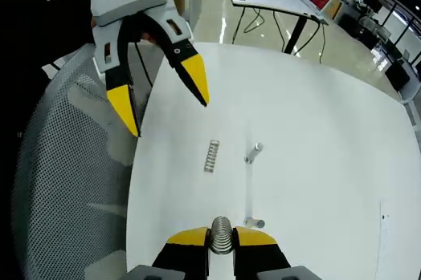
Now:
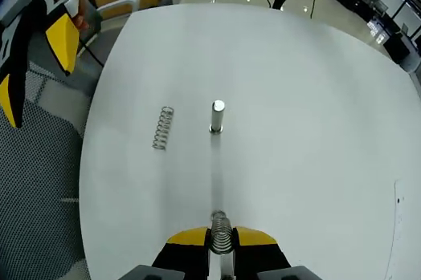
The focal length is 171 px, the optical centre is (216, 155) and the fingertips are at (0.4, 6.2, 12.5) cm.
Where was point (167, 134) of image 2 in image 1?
[214, 161]
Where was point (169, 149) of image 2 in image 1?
[215, 172]
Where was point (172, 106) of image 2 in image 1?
[218, 139]
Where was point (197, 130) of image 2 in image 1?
[236, 159]
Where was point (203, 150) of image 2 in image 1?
[239, 175]
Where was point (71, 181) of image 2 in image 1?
[119, 188]
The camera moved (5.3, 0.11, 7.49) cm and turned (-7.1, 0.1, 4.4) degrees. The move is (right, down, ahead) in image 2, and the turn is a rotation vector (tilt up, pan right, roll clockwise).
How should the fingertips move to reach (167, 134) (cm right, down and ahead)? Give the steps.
Same point in image 1: (214, 161)
Lens distortion: small
Without the rotation = (214, 161) rotated by (7.1, -0.1, -4.4) degrees = (213, 140)
Disparity in x = 213 - 167 = 46 px
Pixels from centre = 213 - 216 = -3 px
Depth = (focal length * move right - pixels from centre * move ahead) / disparity = (171 * 5.3 - (-3) * 7.49) / 46 = (906.3 - (-22.47)) / 46 = 928.77 / 46 = 20.2 cm
Right of the camera ~ -6.0 cm
Down from the camera ~ -2.5 cm
Offset = (right, down, depth) - fingertips = (-6.0, -2.5, 20.2) - (0.4, 6.2, 12.5) = (-6.4, -8.7, 7.7) cm
Is that point where the fingertips would close? no
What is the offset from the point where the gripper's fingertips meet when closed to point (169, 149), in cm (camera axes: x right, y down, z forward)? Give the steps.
Same point in image 1: (215, 172)
Lens distortion: small
Without the rotation = (215, 172) rotated by (7.1, -0.1, -4.4) degrees = (215, 151)
Disparity in x = 215 - 169 = 46 px
Pixels from centre = 215 - 216 = -1 px
Depth = (focal length * move right - pixels from centre * move ahead) / disparity = (171 * 5.3 - (-1) * 7.49) / 46 = (906.3 - (-7.49)) / 46 = 913.79 / 46 = 19.9 cm
Right of the camera ~ -5.6 cm
Down from the camera ~ -0.7 cm
Offset = (right, down, depth) - fingertips = (-5.6, -0.7, 19.9) - (0.4, 6.2, 12.5) = (-6.0, -6.9, 7.4) cm
Is that point where the fingertips would close? no
